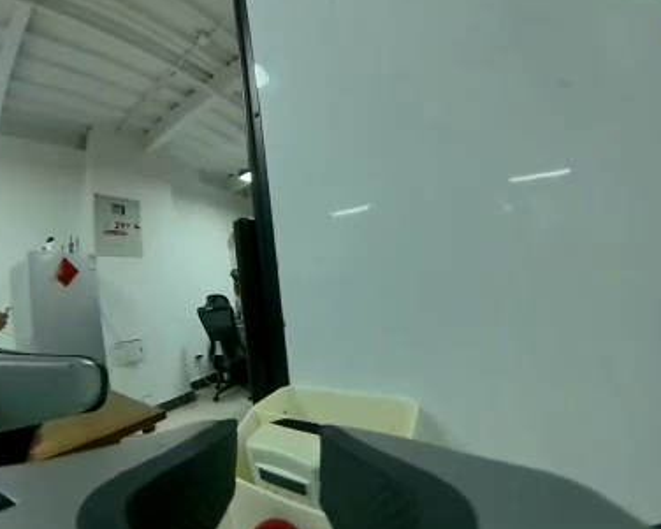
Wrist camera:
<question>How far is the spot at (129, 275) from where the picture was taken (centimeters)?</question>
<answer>194.4</answer>
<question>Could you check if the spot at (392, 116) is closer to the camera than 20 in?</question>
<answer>yes</answer>
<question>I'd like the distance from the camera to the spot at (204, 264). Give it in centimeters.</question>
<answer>278.9</answer>
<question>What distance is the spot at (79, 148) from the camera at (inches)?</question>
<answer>68.7</answer>
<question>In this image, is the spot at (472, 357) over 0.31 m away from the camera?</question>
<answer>no</answer>
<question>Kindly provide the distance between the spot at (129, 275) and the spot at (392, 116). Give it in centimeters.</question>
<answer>252.7</answer>
